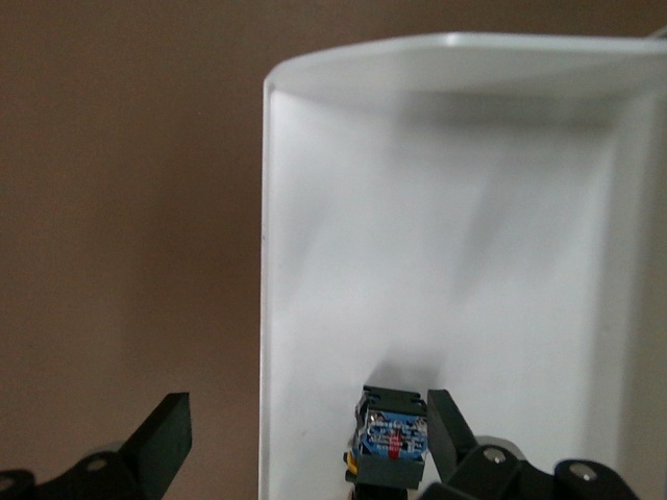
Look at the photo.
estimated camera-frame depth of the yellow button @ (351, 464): 26.4 centimetres
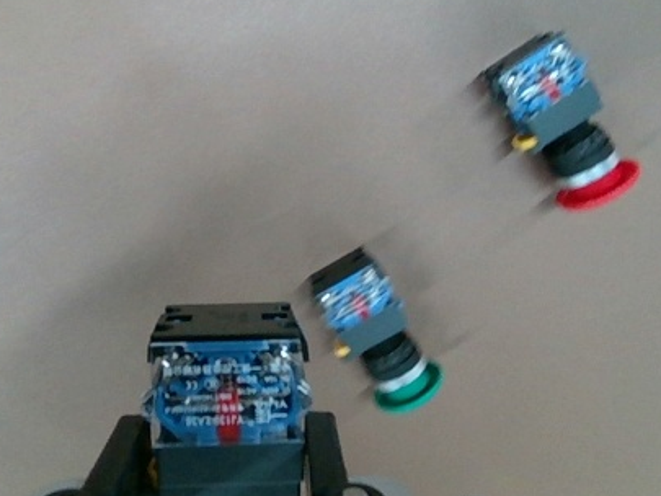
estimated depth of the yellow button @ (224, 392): 13.7 centimetres
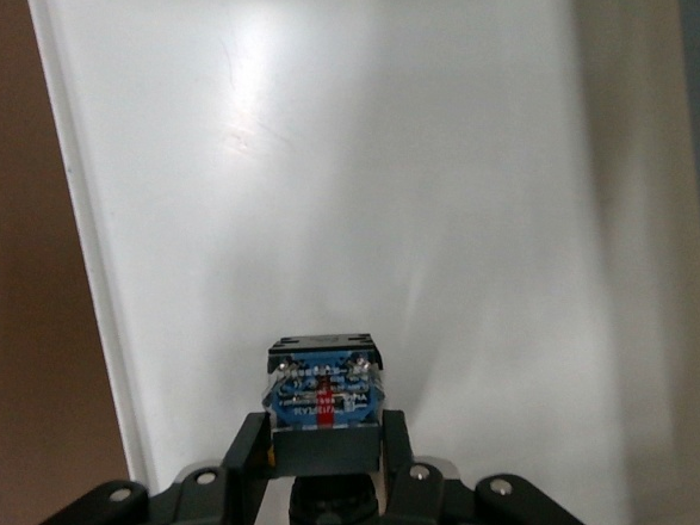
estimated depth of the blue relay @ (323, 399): 21.2 centimetres
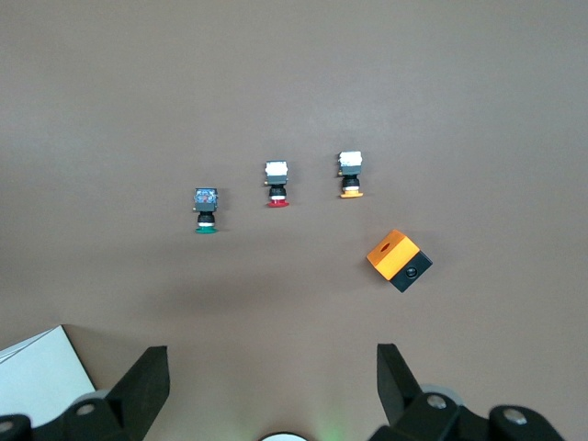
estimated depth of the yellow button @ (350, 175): 60.6 centimetres
